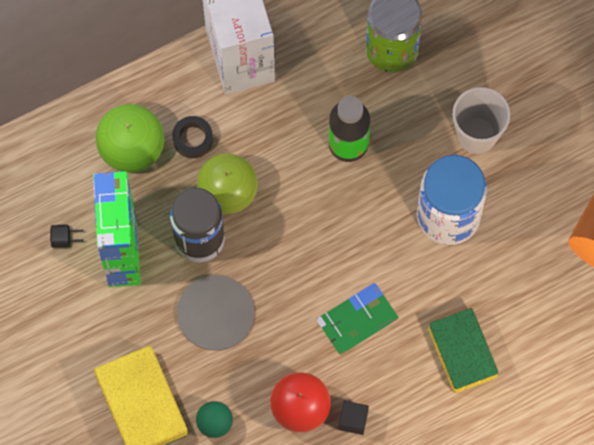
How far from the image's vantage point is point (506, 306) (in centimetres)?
302.4

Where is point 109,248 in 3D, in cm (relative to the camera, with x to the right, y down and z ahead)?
(-21.6, 3.1, 287.5)

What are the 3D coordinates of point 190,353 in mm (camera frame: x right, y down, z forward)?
(-128, 158, 3008)

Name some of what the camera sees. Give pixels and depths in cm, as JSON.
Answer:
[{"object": "ball", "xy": [214, 419], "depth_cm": 294.0}, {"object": "jar", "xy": [451, 199], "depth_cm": 292.8}]

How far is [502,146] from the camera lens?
308.4 cm

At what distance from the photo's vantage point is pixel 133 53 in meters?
3.748

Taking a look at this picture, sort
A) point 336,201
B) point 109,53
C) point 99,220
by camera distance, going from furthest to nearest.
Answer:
point 109,53, point 336,201, point 99,220

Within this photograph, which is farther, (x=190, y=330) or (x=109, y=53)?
(x=109, y=53)

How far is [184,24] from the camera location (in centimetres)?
374.6

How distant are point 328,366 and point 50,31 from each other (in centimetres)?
77.9

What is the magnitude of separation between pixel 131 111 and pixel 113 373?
319 mm

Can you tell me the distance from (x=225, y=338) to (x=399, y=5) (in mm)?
454

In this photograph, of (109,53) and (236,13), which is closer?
(236,13)

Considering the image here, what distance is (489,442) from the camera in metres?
2.976

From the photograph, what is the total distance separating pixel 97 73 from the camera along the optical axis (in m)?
3.751

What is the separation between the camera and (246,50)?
2979 millimetres

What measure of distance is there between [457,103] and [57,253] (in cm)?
52.1

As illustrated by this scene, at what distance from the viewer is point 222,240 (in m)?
3.016
